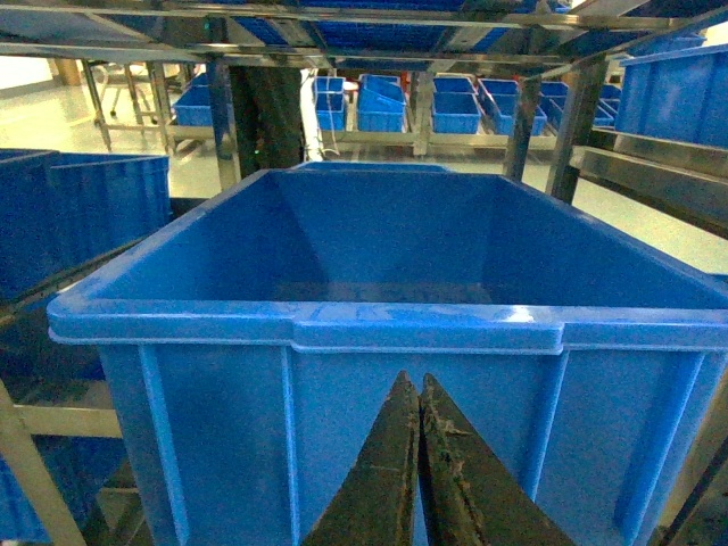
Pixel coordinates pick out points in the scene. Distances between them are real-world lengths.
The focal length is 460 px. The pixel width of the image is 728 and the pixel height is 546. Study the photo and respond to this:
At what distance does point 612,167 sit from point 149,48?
0.83 m

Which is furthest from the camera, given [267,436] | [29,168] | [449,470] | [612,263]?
[29,168]

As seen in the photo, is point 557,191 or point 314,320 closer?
point 314,320

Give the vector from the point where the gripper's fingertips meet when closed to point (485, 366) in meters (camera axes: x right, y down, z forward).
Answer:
(0.046, 0.017, 0.124)

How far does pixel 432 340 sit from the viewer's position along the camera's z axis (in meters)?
0.20

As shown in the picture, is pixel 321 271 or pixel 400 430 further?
pixel 321 271

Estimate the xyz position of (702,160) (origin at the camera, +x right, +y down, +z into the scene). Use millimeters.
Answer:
(466, -176, 645)

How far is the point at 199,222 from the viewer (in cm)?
37.0

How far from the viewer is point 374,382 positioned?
0.744ft

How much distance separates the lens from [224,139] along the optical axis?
39.03 inches

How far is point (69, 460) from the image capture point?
52.5 centimetres

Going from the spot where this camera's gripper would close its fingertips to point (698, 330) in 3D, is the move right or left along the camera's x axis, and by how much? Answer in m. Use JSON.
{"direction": "right", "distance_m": 0.143}

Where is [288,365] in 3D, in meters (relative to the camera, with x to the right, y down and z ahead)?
(-0.040, 0.038, 0.218)

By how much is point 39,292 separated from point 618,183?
929 mm

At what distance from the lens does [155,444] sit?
0.24m

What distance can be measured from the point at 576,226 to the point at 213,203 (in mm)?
332

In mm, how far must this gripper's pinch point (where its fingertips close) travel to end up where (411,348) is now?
104

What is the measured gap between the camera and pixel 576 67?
2.713 ft

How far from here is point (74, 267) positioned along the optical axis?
2.418 ft

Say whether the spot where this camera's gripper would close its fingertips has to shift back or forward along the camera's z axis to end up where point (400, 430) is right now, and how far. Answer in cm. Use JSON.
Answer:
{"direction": "back", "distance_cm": 2.3}

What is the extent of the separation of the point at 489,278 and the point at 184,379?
51.3 cm

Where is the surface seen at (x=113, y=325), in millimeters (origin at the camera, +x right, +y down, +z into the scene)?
(-116, 18, 206)

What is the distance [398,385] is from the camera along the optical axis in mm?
91

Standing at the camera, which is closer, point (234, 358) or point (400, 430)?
point (400, 430)

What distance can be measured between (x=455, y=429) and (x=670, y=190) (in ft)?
2.42

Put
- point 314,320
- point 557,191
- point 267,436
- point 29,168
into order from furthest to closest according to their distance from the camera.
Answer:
point 557,191, point 29,168, point 267,436, point 314,320
